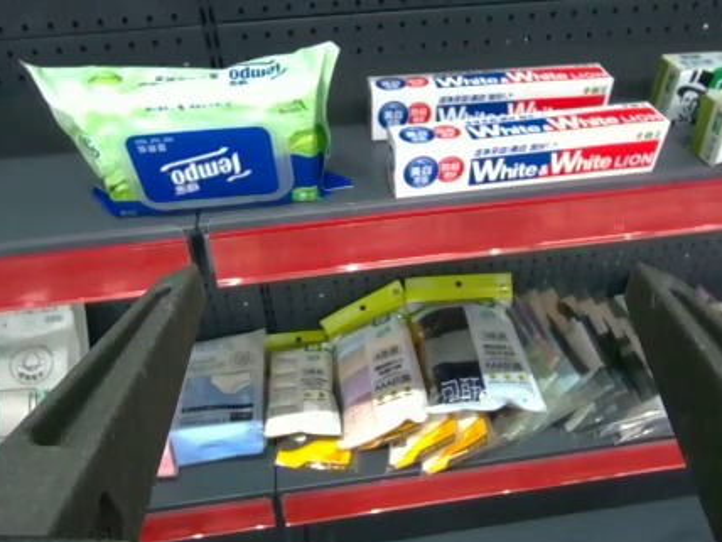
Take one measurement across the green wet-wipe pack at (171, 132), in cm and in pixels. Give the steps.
Physical size ≈ 16.8 cm
Edges: (73, 140), (326, 122)
Size in the image = √((326 − 73)² + (140 − 122)²) = 254 px
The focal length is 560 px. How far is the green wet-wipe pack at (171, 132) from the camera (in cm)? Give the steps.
Distance from the camera = focal length × physical size / size in the image = 560 × 16.8 / 254 = 37.0 cm
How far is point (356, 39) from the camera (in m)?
0.599
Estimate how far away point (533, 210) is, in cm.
41.8
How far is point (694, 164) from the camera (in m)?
0.443
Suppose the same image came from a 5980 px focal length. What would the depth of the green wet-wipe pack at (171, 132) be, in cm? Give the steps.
Distance from the camera = focal length × physical size / size in the image = 5980 × 16.8 / 254 = 395.5 cm
